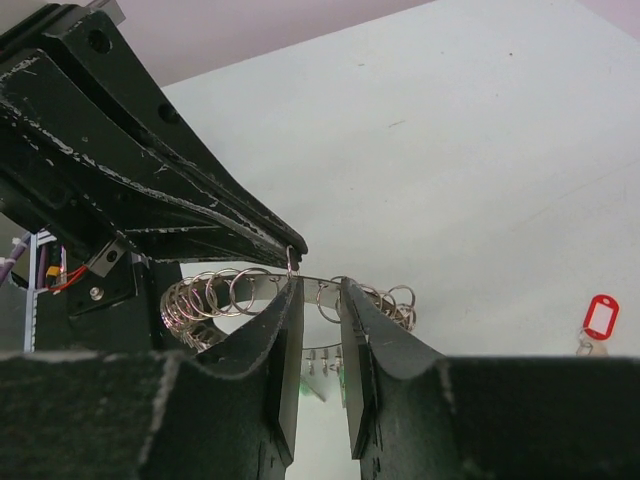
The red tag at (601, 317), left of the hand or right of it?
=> Right, no doubt.
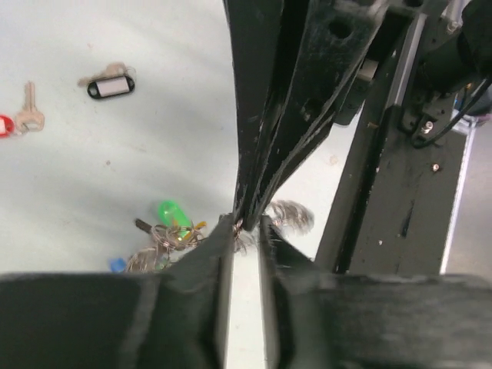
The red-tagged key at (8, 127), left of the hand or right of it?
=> Left, no doubt.
